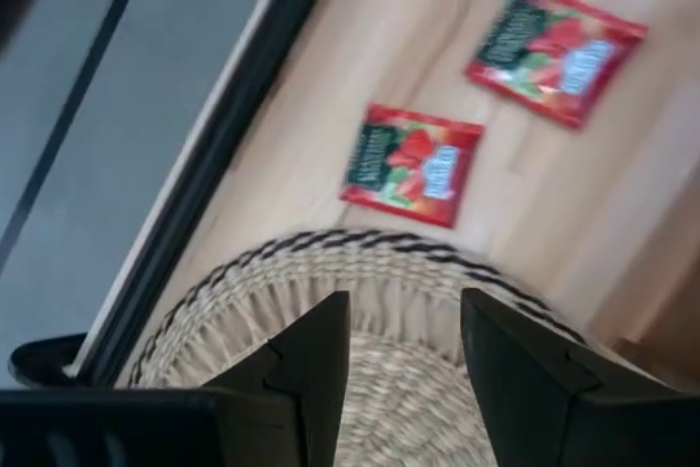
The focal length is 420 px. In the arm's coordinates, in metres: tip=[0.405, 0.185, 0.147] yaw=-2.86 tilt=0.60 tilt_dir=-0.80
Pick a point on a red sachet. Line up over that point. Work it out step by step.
Red sachet: pixel (558, 46)
Where the gripper would land: (463, 309)
Offset right in the image ≈ 0.060 m
Offset up in the image ≈ 0.145 m
Image right, in the arm's axes = (cos(yaw), sin(yaw)) = (cos(-2.86), sin(-2.86)) = (-0.961, -0.278)
Image up, in the arm's axes = (-sin(yaw), cos(yaw)) = (0.278, -0.961)
Move = offset right · image right + offset up · image up = 0.060 · (-0.961, -0.278) + 0.145 · (0.278, -0.961) = (-0.017, -0.156) m
New position = tip + move = (0.405, 0.185) + (-0.017, -0.156) = (0.388, 0.029) m
Distance to move = √((-0.017)² + (-0.156)²) = 0.157 m
Lined up to begin with (within 0.02 m)? 0.157 ≥ 0.02, so no
